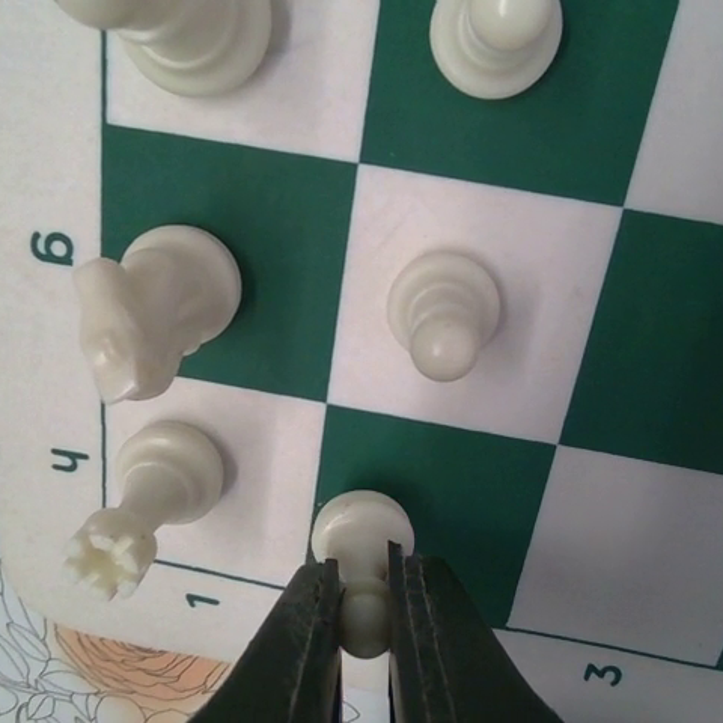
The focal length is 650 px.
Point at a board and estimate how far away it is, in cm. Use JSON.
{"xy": [695, 478], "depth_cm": 10.1}
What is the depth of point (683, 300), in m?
0.092
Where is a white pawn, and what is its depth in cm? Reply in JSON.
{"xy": [494, 36], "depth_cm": 6.9}
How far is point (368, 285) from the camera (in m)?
0.096
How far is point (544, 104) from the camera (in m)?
0.085
